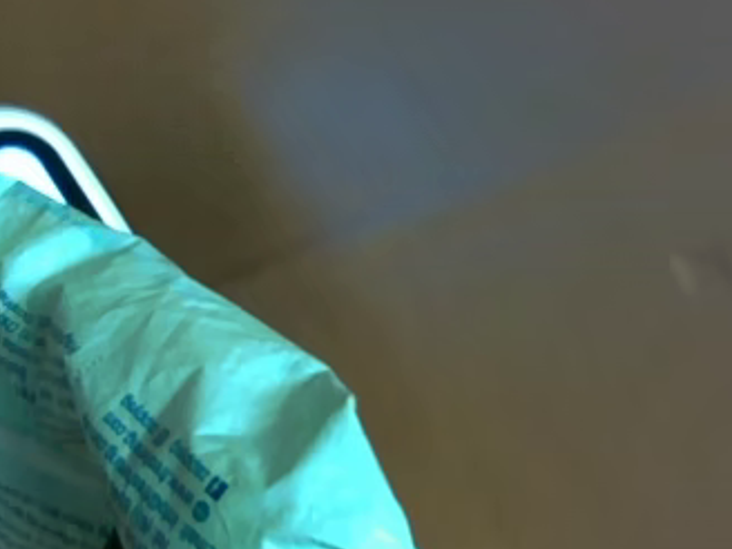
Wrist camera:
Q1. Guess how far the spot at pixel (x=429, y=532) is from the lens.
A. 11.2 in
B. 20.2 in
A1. A. 11.2 in

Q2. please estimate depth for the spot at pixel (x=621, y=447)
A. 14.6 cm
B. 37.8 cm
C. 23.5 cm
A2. C. 23.5 cm

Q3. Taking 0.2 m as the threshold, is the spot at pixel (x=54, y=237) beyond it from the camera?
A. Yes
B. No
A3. B. No

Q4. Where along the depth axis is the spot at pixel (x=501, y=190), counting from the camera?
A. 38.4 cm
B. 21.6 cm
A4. B. 21.6 cm

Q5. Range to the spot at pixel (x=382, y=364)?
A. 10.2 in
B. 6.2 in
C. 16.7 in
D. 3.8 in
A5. A. 10.2 in

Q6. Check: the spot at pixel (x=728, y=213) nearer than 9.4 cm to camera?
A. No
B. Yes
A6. A. No

